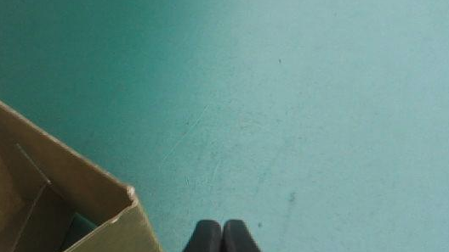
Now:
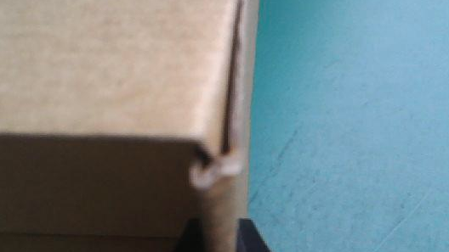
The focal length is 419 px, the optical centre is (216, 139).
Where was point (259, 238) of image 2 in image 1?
on the gripper
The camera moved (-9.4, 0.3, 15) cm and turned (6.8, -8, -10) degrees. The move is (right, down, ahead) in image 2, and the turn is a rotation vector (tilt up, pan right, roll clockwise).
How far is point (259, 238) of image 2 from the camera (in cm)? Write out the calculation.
Match in image 1: it moves with the camera, so can't triangulate
Estimated depth: about 10.6 cm
